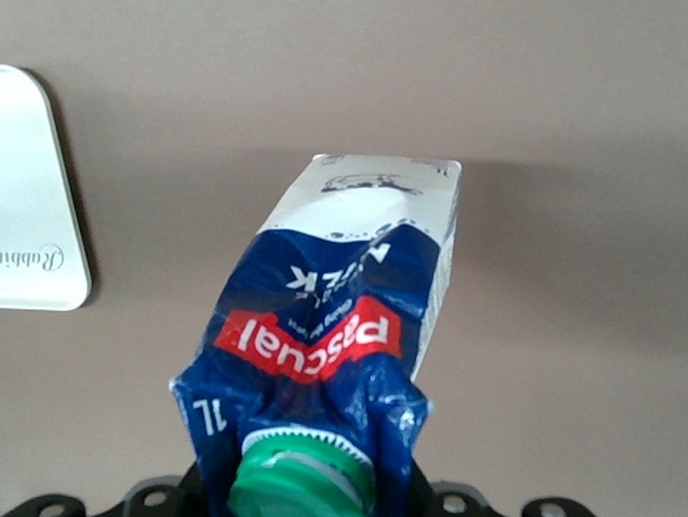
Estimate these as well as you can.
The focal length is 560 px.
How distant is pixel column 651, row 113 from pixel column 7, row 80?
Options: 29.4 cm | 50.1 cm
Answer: 50.1 cm
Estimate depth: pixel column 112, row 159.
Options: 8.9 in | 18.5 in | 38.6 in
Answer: 18.5 in
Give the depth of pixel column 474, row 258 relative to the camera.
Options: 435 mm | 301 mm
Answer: 435 mm
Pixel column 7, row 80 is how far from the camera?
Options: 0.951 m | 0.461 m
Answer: 0.461 m
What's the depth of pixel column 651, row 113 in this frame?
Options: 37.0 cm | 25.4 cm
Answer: 37.0 cm
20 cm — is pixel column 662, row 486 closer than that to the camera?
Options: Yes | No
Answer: No
